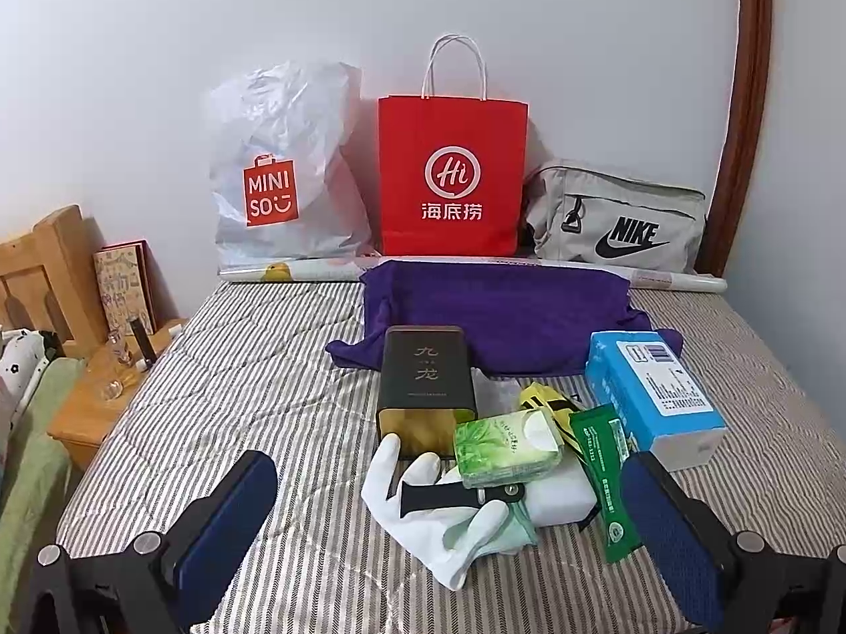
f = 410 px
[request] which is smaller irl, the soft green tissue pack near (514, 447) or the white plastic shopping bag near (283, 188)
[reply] The soft green tissue pack
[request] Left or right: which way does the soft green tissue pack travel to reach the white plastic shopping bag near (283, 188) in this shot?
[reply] Left
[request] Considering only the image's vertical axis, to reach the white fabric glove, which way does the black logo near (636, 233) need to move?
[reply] Down
